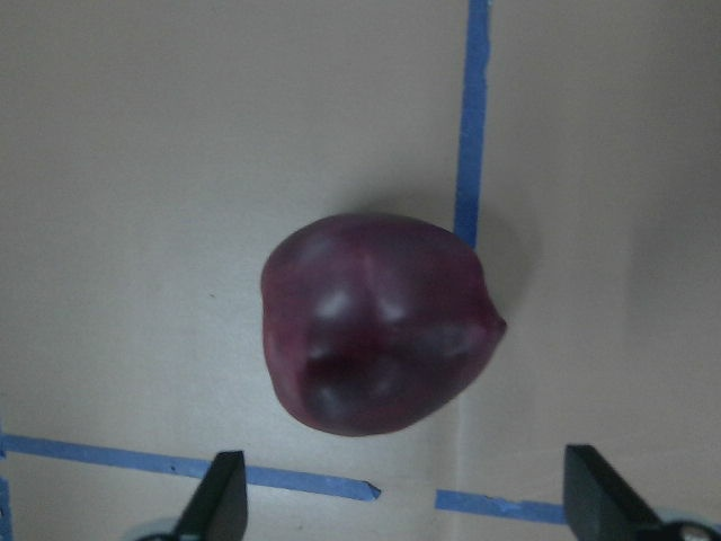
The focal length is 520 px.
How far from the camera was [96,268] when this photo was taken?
0.818ft

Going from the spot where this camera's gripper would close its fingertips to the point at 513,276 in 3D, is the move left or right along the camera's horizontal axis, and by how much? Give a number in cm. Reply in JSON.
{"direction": "right", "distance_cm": 5.0}

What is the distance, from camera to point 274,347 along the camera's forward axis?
17.8 cm

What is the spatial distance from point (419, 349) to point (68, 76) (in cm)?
20.3

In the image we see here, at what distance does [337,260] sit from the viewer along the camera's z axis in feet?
0.569

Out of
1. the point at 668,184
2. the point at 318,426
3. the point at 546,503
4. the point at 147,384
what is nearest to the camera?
the point at 318,426

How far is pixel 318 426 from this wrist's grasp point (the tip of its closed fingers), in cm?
3.5

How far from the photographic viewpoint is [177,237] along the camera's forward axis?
240 millimetres

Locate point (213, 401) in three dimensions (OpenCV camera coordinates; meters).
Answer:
(-0.074, 0.065, 0.250)

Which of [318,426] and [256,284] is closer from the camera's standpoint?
[318,426]

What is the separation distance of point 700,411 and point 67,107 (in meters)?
0.307

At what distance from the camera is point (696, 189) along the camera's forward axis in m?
0.202

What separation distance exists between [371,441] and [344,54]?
17.0 cm

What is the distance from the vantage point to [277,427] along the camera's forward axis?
0.809 feet

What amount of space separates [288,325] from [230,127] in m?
0.102

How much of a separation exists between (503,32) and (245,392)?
193 mm

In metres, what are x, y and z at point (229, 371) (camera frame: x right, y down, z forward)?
(-0.065, 0.049, 0.246)

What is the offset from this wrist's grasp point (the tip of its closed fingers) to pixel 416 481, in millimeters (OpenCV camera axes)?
(12, 39, 79)

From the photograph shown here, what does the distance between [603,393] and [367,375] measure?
4.44 inches

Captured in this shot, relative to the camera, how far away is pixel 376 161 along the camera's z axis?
0.220 m

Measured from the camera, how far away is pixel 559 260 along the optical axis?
21.4 cm

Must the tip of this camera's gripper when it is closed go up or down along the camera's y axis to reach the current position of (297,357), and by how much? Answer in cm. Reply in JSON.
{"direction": "up", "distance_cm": 3.0}

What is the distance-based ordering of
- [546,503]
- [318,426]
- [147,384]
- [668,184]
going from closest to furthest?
[318,426] → [668,184] → [546,503] → [147,384]

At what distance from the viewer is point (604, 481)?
0.123 metres

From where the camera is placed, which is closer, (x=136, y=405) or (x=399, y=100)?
(x=399, y=100)

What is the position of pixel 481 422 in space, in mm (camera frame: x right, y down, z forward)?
(50, 68, 230)
